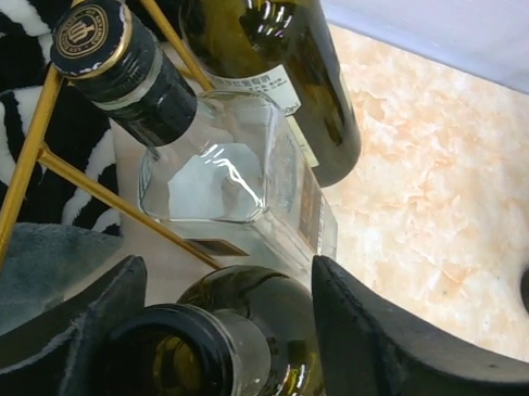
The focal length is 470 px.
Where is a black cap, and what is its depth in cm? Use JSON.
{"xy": [110, 60], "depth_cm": 13.4}
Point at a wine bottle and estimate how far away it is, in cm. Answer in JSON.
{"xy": [253, 27], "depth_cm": 22.7}
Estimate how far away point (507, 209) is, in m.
0.543
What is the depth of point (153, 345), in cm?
10.3
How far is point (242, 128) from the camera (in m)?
0.206
